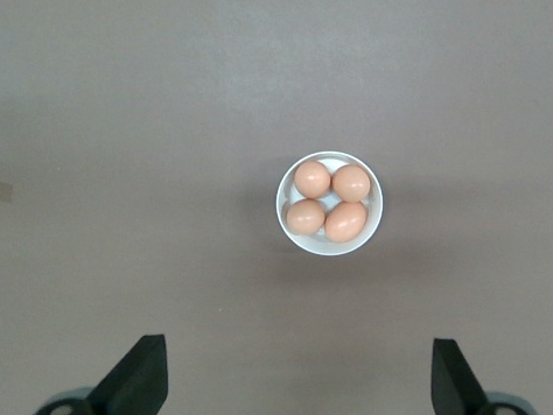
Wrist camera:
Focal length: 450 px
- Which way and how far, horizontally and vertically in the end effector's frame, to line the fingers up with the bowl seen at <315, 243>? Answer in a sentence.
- The alignment correction needed for the bowl seen at <315, 243> in the gripper's frame is 0.2in left and 2.0in down.
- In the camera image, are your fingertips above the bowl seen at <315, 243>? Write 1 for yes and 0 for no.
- 0.
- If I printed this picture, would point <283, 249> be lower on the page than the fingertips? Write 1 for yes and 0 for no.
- 0.
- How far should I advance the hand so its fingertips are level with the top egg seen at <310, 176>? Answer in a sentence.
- The remaining forward travel before the fingers are even with the top egg seen at <310, 176> is 13.4in.
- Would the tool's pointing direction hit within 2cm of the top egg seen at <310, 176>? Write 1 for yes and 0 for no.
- 0
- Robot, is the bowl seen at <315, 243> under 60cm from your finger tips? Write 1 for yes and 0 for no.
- 1
